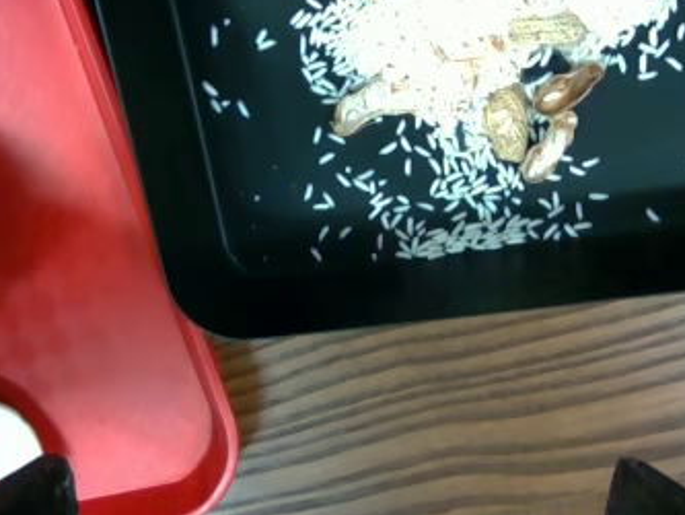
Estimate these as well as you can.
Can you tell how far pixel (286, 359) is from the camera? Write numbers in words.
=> Two hundred seventy-five millimetres.
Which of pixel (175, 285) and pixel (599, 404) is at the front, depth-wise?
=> Pixel (175, 285).
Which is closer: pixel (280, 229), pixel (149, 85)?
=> Pixel (149, 85).
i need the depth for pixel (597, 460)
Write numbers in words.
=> Two hundred seventy-five millimetres.
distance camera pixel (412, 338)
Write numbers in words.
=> Two hundred sixty-six millimetres.
